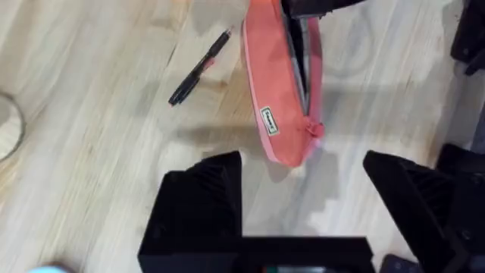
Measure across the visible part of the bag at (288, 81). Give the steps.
Physical size ~ 8.3 cm
Endpoints: (250, 84), (320, 80)
Size in the image = sqrt((320 - 250)**2 + (84 - 80)**2) = 70 px
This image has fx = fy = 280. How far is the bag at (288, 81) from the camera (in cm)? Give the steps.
Distance from the camera = focal length * physical size / size in the image = 280 * 8.3 / 70 = 33.2 cm
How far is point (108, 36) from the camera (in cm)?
39.5
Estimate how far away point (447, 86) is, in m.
0.40
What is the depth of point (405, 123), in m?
0.40
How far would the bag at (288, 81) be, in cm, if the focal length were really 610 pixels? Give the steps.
Distance from the camera = focal length * physical size / size in the image = 610 * 8.3 / 70 = 72.3 cm
